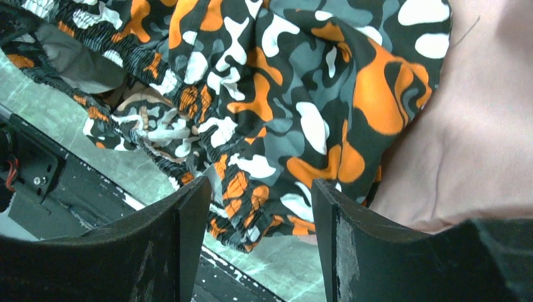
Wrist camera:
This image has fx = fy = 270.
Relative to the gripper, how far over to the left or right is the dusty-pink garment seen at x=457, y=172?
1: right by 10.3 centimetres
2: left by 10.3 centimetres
1
